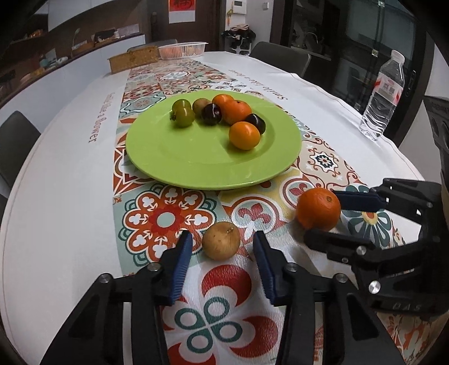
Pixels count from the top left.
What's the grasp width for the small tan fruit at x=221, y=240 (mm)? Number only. 26
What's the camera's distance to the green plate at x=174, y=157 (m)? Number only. 0.173
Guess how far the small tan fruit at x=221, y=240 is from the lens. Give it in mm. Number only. 106
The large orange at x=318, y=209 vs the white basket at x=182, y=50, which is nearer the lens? large orange
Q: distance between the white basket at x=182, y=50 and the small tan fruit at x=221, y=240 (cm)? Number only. 92.2
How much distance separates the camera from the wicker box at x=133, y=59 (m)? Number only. 0.576
